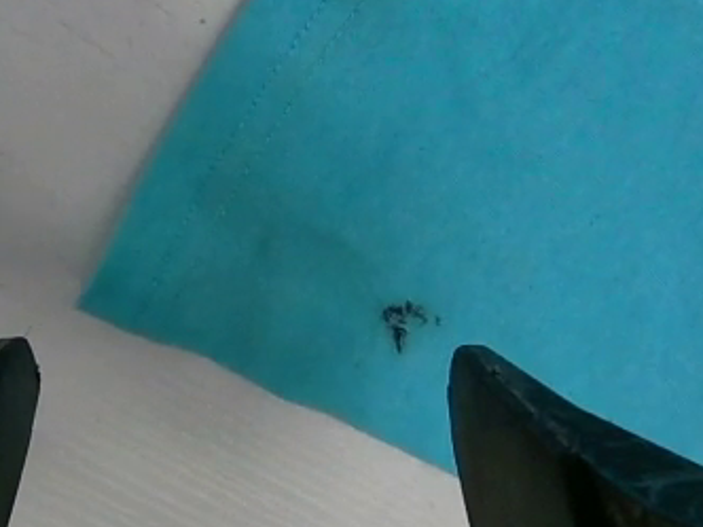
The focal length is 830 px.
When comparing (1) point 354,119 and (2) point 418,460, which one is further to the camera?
(2) point 418,460

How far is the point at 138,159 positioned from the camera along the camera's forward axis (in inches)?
6.62

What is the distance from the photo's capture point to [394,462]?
0.200 meters

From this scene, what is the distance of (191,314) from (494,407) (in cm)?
8.2

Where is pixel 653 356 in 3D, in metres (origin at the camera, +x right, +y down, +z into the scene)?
(0.069, 0.021, 0.198)

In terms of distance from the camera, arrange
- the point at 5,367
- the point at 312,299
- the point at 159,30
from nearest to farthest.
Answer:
the point at 5,367 < the point at 159,30 < the point at 312,299

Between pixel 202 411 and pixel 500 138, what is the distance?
0.294 feet

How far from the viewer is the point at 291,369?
188 mm

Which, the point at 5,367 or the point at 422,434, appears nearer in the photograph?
the point at 5,367

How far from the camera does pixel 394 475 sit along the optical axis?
201mm

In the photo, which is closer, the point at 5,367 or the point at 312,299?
the point at 5,367

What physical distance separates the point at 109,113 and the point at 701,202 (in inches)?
4.99

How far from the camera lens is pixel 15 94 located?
0.527ft

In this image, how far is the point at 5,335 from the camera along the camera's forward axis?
6.98 inches

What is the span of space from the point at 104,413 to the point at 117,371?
0.038 ft

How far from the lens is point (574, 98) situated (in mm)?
175

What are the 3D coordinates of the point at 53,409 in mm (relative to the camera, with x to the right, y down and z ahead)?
(-68, 34, 185)

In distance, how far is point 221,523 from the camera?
201 mm

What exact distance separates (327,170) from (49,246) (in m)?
0.061

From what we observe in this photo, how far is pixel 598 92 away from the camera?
175 mm

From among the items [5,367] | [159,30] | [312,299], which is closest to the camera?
[5,367]

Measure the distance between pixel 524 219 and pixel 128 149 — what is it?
0.085 metres

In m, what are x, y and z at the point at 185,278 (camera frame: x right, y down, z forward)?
(-0.036, 0.003, 0.178)
